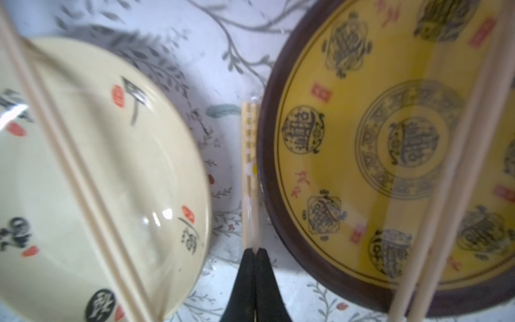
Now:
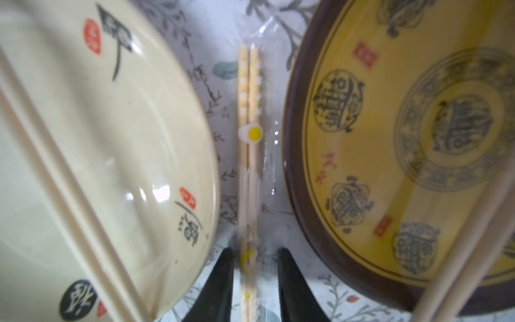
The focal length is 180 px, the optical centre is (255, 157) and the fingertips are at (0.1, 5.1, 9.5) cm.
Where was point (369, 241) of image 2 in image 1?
[346, 247]
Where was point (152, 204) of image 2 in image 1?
[161, 220]
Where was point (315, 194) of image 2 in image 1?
[291, 206]
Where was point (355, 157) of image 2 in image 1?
[324, 174]
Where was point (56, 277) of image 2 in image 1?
[84, 286]
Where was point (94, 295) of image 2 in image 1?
[113, 302]
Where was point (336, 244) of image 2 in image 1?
[315, 251]
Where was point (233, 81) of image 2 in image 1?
[222, 119]
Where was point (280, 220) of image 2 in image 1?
[267, 231]
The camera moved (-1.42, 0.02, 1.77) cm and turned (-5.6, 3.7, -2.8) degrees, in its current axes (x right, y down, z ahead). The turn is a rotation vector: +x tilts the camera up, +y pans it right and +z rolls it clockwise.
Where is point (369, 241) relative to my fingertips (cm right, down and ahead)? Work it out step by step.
Same point in image 1: (346, 247)
Lens distortion: small
Without the rotation = (346, 247) rotated by (5.6, -3.7, 2.8) degrees = (325, 228)
Parallax in x = 325 − 369 = -44 px
Pixels from centre = 325 − 255 = 70 px
Depth = (focal length × move right − pixels from centre × move ahead) ÷ parallax = (180 × (-1.42) − 70 × 1.77) ÷ (-44) = (-255.6 − 123.9) ÷ (-44) = -379.5 ÷ (-44) = 8.6 cm
Right of the camera ≈ 5.5 cm
Down from the camera ≈ 3.7 cm
Offset = (right, down, depth) − fingertips = (5.5, 3.7, 8.6) − (0.1, 5.1, 9.5) = (5.4, -1.4, -0.9) cm
If I closed now, would that point be between the fingertips? no
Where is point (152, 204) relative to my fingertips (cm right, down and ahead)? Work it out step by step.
Same point in image 1: (161, 220)
Lens distortion: small
Without the rotation = (161, 220) rotated by (5.6, -3.7, 2.8) degrees = (146, 198)
Parallax in x = 146 − 152 = -6 px, too small to triangulate
Depth by eye ≈ 8.6 cm
Right of the camera = (x − centre x) × depth ÷ focal length = (152 − 255) × 8.6 ÷ 180 = -4.9 cm
Down from the camera = (y − centre y) × depth ÷ focal length = (204 − 157) × 8.6 ÷ 180 = 2.2 cm
Offset = (right, down, depth) − fingertips = (-4.9, 2.2, 8.6) − (0.1, 5.1, 9.5) = (-5.0, -2.9, -0.9) cm
If I closed now, would that point be between the fingertips? no
